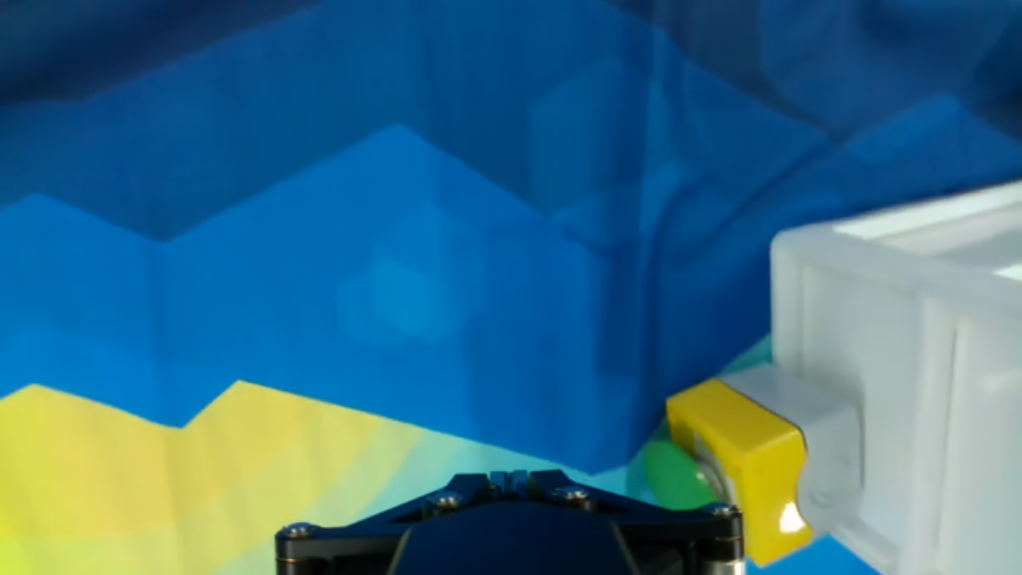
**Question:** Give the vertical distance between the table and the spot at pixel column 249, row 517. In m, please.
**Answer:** 0.000

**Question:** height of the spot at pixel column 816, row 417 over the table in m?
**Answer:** 0.065

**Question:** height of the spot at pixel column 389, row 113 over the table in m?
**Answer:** 0.000

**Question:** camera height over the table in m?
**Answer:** 0.319

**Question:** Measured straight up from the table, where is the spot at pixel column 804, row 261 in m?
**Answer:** 0.019

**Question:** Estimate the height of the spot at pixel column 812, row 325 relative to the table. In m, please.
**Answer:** 0.024

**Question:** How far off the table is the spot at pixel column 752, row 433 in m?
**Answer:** 0.058

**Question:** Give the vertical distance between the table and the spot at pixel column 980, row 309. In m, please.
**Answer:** 0.121

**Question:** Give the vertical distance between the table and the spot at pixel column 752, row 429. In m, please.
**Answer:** 0.055

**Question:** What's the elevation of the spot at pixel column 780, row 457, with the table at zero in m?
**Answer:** 0.071

